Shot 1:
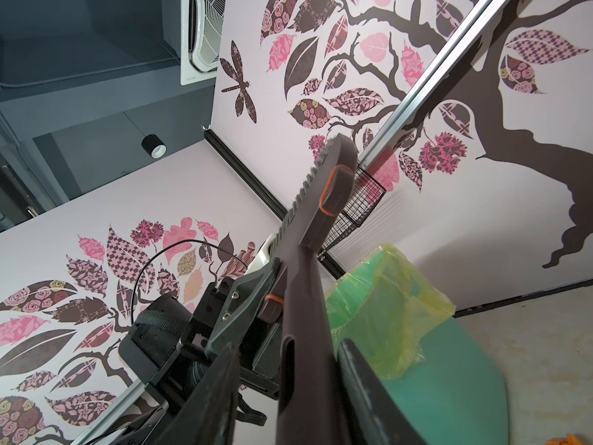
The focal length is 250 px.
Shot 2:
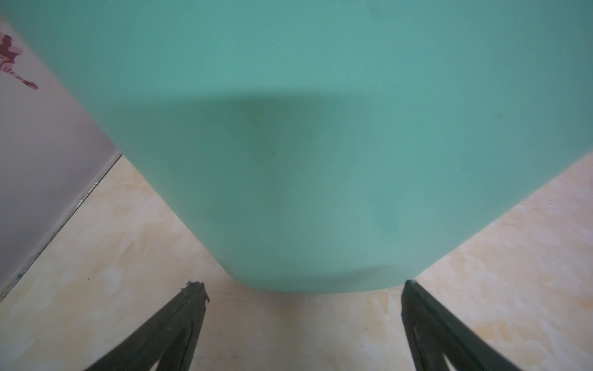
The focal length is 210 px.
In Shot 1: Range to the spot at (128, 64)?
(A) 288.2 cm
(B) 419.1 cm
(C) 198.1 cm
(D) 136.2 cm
C
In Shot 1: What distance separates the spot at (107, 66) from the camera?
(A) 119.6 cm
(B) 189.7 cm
B
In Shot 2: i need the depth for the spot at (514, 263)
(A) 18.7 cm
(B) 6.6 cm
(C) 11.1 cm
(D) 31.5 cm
A
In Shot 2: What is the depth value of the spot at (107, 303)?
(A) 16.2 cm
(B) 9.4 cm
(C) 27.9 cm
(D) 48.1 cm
A
